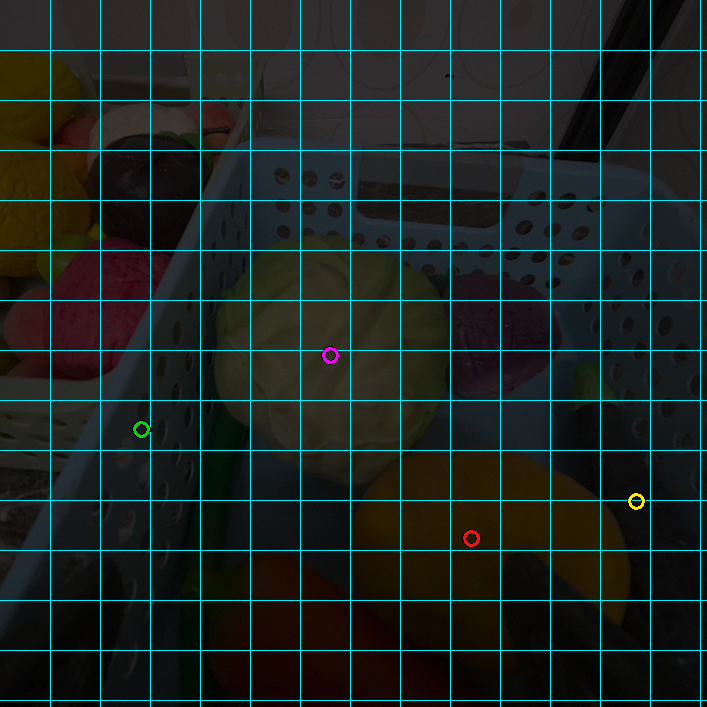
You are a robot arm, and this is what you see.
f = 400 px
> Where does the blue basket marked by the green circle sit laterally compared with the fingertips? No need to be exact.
left: 0.05 meters
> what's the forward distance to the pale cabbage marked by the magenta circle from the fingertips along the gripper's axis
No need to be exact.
about 0.05 meters
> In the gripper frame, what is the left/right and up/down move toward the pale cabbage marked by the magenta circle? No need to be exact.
right: 0.01 meters, then up: 0.03 meters
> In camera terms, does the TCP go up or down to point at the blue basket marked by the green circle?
up
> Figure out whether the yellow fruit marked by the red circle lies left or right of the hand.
right
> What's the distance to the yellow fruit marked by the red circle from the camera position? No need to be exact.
about 0.12 meters
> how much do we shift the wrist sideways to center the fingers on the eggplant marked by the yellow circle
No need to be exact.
right: 0.12 meters
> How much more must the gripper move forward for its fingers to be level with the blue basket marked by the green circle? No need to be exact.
about 0.04 meters
